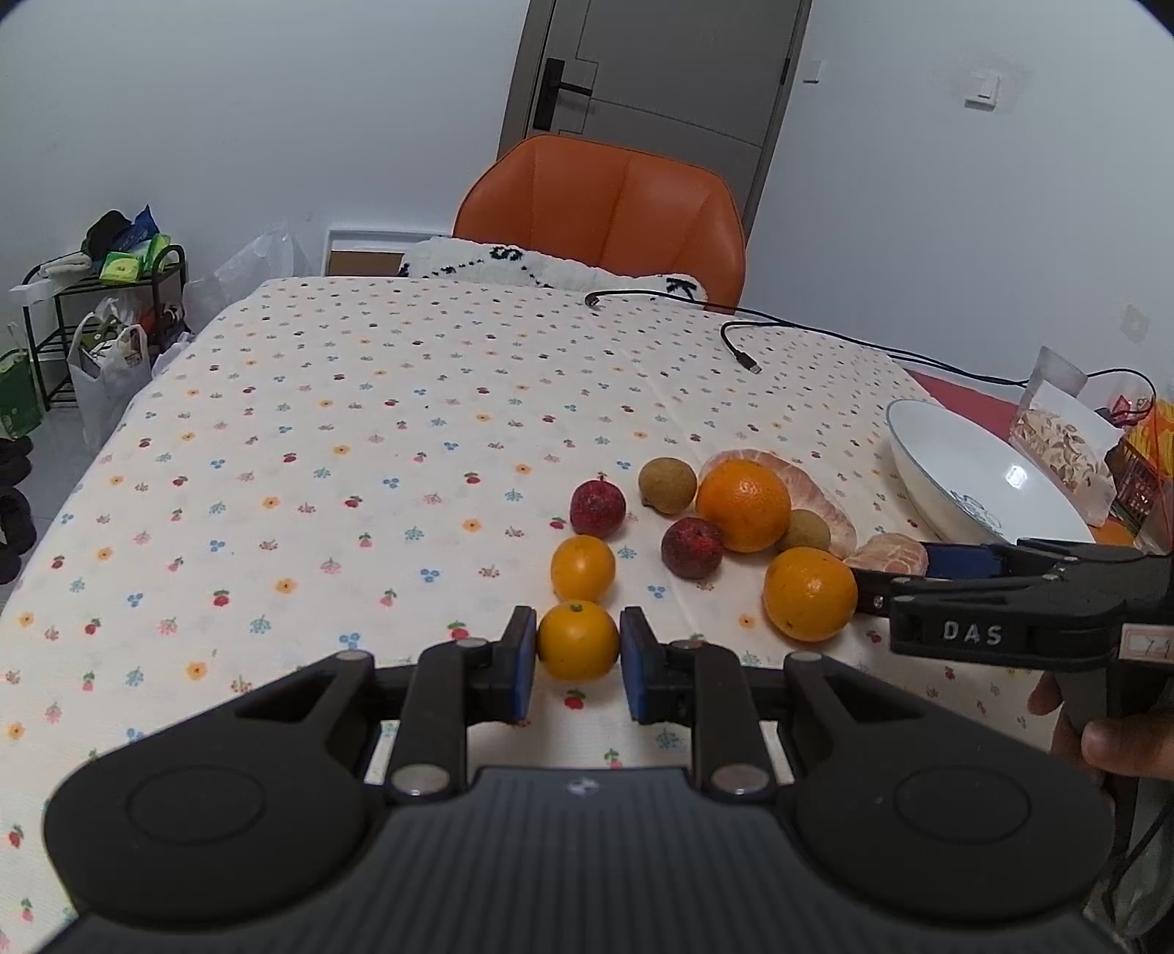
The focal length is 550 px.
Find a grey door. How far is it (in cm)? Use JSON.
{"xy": [661, 81], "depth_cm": 132.5}
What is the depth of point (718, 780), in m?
0.060
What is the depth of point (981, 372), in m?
0.883
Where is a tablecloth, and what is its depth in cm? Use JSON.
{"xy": [353, 441], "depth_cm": 25.3}
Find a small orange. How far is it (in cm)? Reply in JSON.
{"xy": [578, 641], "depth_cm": 14.4}
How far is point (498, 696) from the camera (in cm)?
10.0
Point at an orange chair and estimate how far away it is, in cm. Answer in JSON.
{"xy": [610, 213], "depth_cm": 85.3}
